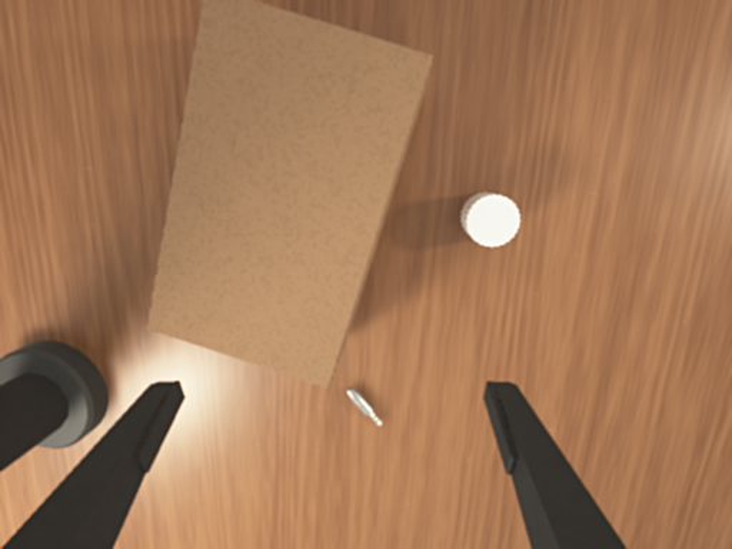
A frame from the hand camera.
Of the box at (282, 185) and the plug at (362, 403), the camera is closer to the box.
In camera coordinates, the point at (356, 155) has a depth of 20.1 centimetres.
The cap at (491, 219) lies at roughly 24.6 centimetres from the camera.
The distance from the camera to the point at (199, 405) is 33.6 centimetres.
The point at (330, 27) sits 18.9 centimetres from the camera.
